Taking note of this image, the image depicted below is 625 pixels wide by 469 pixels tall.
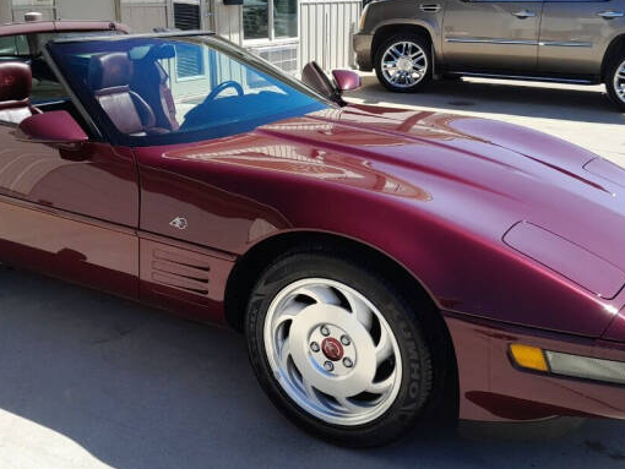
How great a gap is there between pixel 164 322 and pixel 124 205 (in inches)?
34.4

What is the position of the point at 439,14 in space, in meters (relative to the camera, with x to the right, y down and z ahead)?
(1.67, -2.92, 10.47)

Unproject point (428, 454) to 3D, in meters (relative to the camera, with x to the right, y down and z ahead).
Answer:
(0.39, 0.74, 2.66)

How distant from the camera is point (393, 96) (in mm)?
10979

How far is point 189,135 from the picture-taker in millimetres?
3050

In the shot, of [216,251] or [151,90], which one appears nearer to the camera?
[216,251]

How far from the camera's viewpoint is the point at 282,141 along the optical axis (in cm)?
306

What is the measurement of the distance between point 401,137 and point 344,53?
1097 centimetres

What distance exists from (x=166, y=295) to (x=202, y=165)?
0.53 meters

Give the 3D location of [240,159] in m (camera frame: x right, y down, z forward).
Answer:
(-0.26, -0.27, 2.81)

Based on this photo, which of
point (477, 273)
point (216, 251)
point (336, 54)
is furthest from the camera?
point (336, 54)

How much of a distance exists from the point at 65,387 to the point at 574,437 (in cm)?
189

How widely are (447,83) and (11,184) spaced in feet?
32.4

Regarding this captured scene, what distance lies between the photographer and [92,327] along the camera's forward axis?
355 centimetres

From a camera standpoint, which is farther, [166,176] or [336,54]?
[336,54]

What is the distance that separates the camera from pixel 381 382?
2.53 m

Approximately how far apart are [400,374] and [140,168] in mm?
1206

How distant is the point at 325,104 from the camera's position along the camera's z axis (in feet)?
12.5

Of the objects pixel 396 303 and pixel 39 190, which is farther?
pixel 39 190

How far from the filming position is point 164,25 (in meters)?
9.59

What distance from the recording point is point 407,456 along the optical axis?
265 cm

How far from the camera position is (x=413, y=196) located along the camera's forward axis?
253 centimetres

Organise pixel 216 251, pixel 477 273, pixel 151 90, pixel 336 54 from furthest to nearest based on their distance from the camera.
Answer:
pixel 336 54, pixel 151 90, pixel 216 251, pixel 477 273
